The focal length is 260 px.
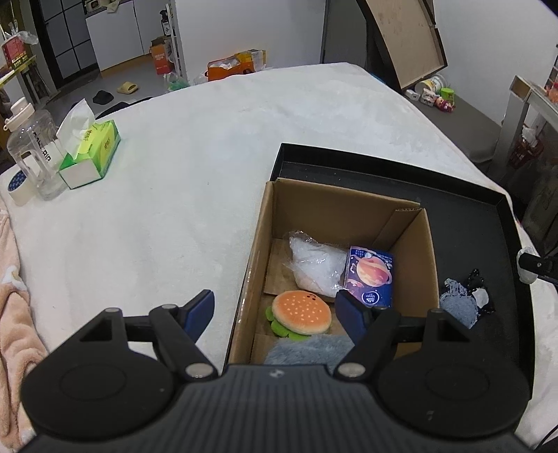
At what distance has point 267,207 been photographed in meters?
0.22

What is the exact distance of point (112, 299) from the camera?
267mm

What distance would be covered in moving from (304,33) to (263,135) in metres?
1.37

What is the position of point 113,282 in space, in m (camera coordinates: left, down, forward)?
(0.206, 0.063, 0.281)

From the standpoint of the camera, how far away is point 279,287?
0.27 m

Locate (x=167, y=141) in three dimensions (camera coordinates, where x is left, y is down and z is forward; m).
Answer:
(0.202, -0.173, 0.441)

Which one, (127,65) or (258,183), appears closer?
(258,183)

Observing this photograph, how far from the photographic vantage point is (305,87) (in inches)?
21.54

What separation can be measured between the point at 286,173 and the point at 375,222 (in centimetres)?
16.8

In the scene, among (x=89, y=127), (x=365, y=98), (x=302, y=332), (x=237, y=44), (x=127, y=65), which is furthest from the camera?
(x=127, y=65)

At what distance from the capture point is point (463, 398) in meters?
0.04

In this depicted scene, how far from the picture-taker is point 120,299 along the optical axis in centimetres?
26.8

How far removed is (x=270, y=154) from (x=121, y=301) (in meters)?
0.31

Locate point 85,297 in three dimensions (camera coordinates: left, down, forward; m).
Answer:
(0.248, 0.084, 0.267)

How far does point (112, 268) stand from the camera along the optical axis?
292mm

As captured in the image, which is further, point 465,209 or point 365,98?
point 365,98

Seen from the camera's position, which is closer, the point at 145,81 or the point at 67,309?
the point at 67,309

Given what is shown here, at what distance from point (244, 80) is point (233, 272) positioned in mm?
513

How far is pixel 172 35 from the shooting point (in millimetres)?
1169

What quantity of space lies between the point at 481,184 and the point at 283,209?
40.6 cm

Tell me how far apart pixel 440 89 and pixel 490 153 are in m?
0.29

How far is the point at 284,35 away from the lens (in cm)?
123.9

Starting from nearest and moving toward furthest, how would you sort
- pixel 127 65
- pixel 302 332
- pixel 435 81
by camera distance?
pixel 302 332, pixel 435 81, pixel 127 65
